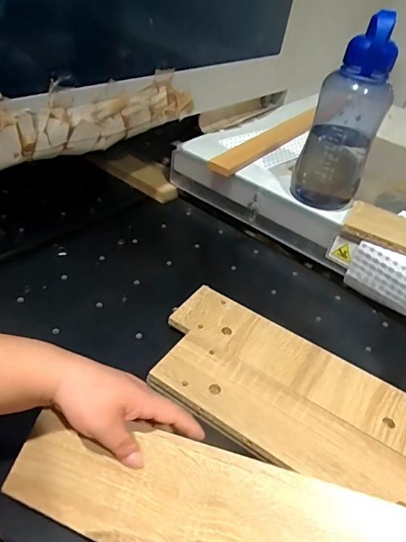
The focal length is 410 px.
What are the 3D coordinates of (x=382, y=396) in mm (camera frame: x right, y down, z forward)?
(221, 156, 509)

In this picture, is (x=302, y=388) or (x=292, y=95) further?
(x=292, y=95)

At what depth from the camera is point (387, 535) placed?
281 mm

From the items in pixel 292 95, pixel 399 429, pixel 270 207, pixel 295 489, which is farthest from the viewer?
pixel 292 95

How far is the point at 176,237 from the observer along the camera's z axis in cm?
74.1

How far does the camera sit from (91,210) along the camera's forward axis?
785mm

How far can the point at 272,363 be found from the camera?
52.1 cm

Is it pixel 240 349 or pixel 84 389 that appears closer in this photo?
pixel 84 389

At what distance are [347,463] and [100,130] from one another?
54.8cm

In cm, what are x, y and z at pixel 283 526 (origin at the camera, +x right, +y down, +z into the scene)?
(6.0, 18.9, 29.8)

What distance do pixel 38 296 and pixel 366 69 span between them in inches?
20.95

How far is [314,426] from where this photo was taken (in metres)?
0.46

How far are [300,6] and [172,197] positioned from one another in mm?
441

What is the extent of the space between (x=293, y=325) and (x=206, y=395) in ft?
0.67

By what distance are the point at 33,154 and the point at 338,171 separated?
44.0cm

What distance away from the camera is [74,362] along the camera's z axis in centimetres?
33.9

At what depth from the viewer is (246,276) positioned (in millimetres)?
684

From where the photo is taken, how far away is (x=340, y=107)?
0.63 m

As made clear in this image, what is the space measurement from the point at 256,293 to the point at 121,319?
21.9cm

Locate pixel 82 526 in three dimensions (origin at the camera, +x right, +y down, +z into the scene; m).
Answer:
(-0.101, 0.215, 0.333)

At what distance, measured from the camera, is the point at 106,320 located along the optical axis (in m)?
0.57

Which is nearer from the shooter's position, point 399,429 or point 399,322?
point 399,429

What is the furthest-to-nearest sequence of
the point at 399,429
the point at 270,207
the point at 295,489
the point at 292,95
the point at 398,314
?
the point at 292,95, the point at 270,207, the point at 398,314, the point at 399,429, the point at 295,489
